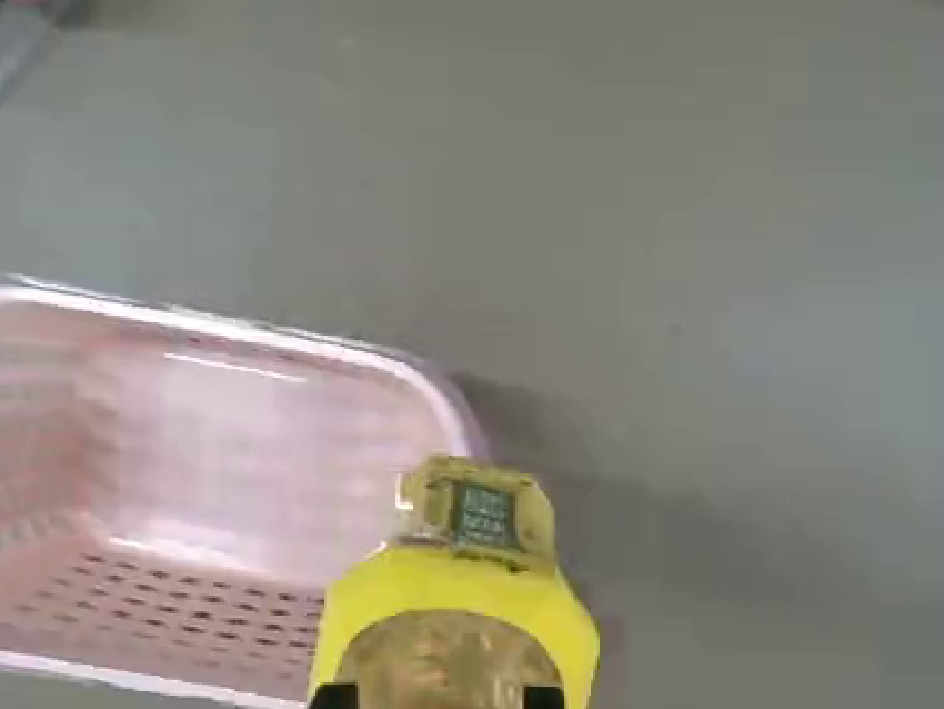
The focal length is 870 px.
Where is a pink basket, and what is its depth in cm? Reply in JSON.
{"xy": [132, 492], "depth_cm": 59.5}
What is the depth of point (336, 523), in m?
0.604
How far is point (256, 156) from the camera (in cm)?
58.3
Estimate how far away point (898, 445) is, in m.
0.630
